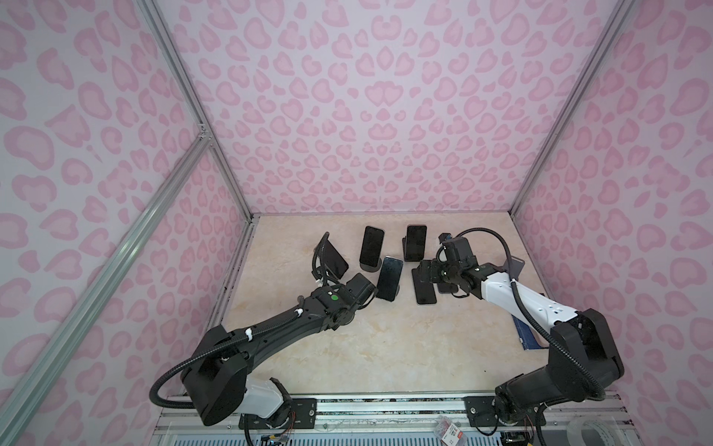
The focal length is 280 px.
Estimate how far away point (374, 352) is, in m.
0.854
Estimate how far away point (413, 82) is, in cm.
86.4
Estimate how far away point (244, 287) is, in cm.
100.6
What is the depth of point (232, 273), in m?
1.076
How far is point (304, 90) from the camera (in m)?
0.874
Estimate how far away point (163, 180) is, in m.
0.764
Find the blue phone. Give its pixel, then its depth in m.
(422, 276), 0.819 m
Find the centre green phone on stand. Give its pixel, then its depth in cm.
(390, 272), 94.0 cm
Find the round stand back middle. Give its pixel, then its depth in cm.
(367, 267), 104.4 cm
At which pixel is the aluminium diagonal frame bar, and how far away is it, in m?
(203, 145), 0.883 m
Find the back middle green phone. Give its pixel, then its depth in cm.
(373, 238), 96.8 cm
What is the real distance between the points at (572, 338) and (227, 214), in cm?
113.6
